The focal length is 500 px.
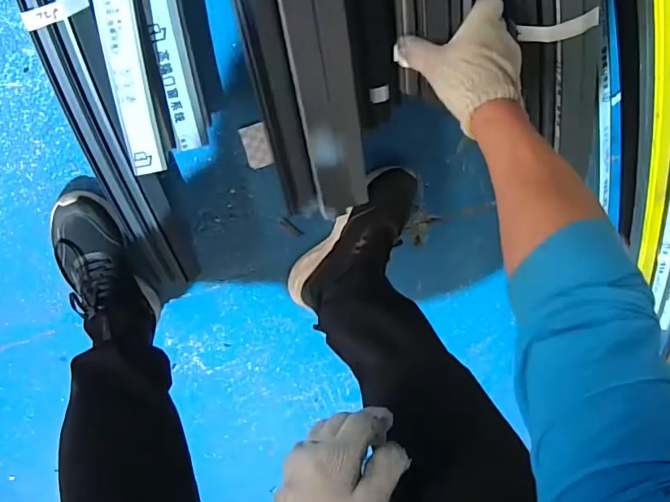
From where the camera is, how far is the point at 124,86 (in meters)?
0.398

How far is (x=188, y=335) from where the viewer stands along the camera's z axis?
2.529ft

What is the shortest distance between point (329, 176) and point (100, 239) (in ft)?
0.920

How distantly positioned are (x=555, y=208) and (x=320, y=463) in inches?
10.47

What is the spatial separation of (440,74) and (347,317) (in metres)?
0.295

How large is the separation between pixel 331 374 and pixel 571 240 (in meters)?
0.744

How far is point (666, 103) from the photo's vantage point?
0.512m

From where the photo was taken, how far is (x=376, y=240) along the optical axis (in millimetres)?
654

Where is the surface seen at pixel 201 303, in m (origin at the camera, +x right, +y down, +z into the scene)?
(-0.199, 0.080, 0.728)

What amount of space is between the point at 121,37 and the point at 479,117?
1.042 feet

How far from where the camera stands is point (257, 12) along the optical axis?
0.424m

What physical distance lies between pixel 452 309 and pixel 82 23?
851 mm

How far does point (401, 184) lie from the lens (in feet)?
2.147

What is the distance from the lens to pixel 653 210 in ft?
2.189

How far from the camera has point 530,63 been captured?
19.52 inches

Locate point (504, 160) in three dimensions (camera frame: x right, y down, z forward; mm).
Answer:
(136, -71, 379)

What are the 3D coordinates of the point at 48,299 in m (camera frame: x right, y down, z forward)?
(-0.407, 0.075, 0.625)

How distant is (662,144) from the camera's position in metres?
0.565
